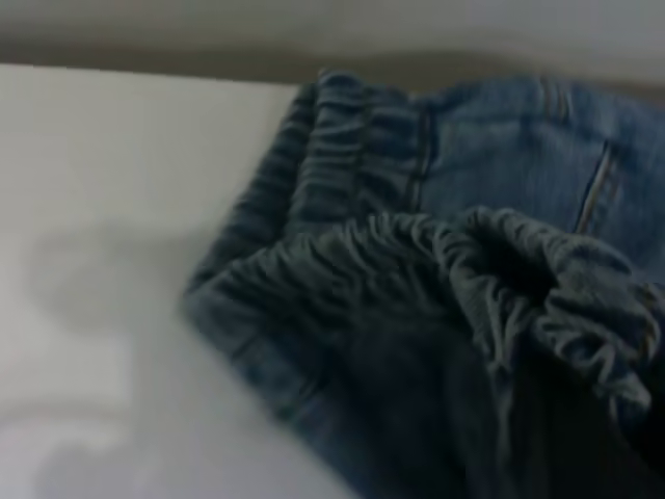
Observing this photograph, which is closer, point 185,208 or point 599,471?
point 599,471

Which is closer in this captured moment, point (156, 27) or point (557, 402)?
point (557, 402)

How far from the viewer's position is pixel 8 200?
11.53 inches

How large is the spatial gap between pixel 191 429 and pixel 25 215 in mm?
126

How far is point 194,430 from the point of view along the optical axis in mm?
305

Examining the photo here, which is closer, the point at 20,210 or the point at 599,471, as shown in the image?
the point at 599,471

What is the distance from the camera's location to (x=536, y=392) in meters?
0.11

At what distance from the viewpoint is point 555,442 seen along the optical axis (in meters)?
0.09

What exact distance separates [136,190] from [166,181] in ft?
0.05

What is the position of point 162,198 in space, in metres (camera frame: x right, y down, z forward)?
(-0.088, -0.029, 0.318)

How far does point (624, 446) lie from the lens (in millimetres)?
96

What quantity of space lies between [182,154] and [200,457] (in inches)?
5.91

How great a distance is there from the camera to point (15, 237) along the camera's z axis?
29.2 centimetres

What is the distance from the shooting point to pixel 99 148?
12.30 inches

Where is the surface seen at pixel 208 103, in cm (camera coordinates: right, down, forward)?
(-7.0, -8.2, 34.1)

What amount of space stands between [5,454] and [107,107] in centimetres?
16.8

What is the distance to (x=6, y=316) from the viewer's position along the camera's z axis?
0.29 m

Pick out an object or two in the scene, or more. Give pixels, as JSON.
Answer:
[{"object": "gathered waistband", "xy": [457, 270]}]
